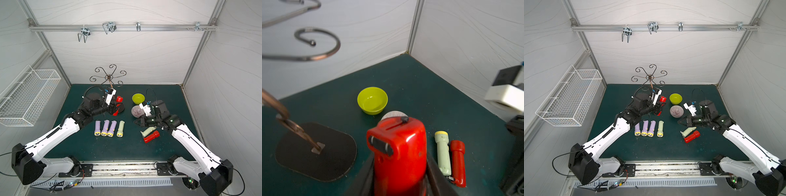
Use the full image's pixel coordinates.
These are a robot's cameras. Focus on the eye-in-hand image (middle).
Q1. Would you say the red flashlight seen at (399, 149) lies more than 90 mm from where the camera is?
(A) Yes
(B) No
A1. (B) No

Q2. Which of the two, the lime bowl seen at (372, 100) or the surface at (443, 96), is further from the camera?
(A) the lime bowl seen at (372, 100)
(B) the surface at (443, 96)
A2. (B) the surface at (443, 96)

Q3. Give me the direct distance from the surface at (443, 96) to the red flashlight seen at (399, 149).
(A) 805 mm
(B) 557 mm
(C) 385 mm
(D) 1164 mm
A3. (B) 557 mm

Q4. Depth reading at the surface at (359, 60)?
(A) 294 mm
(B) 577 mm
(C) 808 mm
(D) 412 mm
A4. (B) 577 mm

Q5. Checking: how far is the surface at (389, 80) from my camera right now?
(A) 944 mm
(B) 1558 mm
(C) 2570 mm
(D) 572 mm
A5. (D) 572 mm

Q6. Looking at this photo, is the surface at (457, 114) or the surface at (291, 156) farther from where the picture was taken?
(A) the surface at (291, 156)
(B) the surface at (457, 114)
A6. (B) the surface at (457, 114)

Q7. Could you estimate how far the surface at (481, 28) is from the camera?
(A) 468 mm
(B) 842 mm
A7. (A) 468 mm

